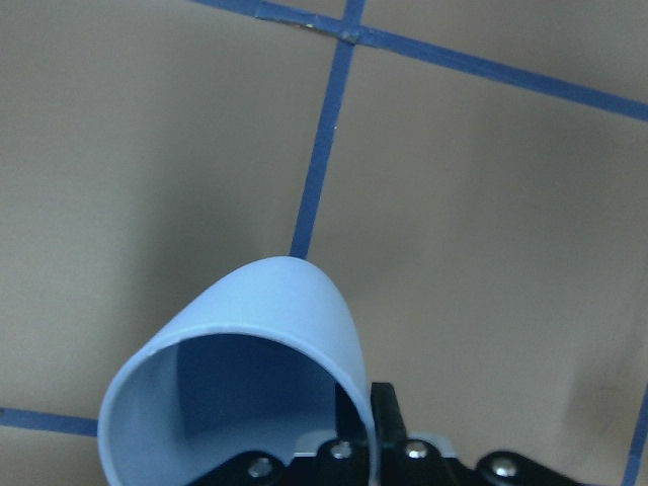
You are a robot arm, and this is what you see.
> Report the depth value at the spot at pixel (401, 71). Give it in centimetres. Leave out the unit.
26
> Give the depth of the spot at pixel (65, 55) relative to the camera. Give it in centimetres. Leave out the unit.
24
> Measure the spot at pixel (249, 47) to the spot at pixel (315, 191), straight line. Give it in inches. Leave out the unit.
3
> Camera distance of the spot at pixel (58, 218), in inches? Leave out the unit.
10
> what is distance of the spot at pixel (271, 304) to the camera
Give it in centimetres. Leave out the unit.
15
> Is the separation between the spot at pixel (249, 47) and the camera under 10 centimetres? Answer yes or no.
No
